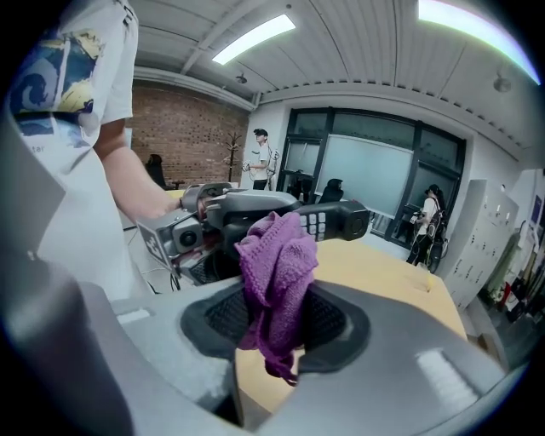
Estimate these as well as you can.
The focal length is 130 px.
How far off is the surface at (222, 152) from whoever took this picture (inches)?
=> 104.0
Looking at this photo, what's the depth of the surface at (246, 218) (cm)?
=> 13.1
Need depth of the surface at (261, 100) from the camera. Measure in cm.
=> 235.1
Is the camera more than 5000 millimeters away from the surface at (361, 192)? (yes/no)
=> no
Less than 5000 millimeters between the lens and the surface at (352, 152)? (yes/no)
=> yes
